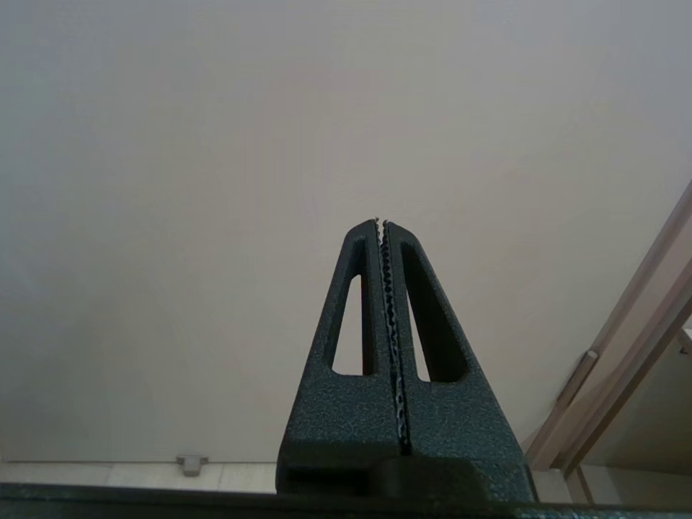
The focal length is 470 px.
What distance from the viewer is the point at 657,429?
2.345 ft

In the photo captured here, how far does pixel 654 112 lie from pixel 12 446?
1.014m

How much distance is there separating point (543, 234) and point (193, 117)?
15.83 inches

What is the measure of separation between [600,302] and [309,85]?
0.460 metres

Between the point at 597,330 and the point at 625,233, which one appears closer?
the point at 625,233

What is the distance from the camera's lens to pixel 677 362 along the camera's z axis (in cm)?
62.3

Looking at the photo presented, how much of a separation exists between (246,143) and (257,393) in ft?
1.291

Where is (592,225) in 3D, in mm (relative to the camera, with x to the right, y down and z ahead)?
(282, -39, 536)

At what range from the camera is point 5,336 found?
1.987 ft

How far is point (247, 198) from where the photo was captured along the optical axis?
1.641 ft

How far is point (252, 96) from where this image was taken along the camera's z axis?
436mm

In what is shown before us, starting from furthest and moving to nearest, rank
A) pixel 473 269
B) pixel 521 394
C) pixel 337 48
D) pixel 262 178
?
pixel 521 394, pixel 473 269, pixel 262 178, pixel 337 48

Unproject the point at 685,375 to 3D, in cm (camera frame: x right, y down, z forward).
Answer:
(45.9, 15.7, 63.5)

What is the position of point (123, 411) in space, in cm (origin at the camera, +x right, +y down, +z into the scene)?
(-34.5, 23.6, 70.8)

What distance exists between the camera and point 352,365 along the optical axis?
65.4cm

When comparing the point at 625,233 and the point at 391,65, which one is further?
the point at 625,233

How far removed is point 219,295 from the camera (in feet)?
1.901

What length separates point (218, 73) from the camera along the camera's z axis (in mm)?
423

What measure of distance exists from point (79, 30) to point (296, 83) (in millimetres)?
193

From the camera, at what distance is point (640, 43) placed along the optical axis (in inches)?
16.55

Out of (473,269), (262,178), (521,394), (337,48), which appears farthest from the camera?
(521,394)

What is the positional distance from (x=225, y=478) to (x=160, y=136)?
59.7cm
